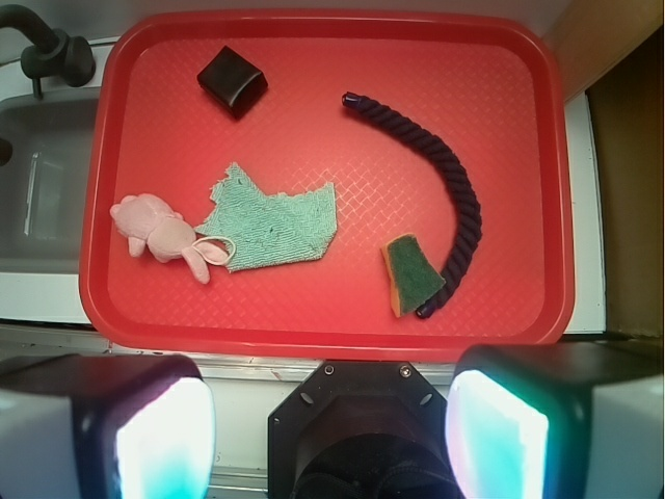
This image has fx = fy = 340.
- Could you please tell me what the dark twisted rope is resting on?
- The dark twisted rope is resting on the red tray.
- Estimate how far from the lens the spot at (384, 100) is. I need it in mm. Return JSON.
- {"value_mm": 298}
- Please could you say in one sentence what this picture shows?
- The picture shows a view from above of a few household items and a soft toy on a tray beside a sink, with a gripper in the foreground.
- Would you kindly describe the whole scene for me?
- Several small items are spread out on a tray, including a soft pink toy, a torn cloth, a sponge, a curved rope and a black object. Part of a gray sink with a dark faucet is visible on the left. Parts of a gripper with brightly glowing areas appear along the bottom edge.
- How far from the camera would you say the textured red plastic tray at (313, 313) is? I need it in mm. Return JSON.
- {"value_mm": 285}
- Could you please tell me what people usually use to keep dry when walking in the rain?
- An umbrella or a raincoat.
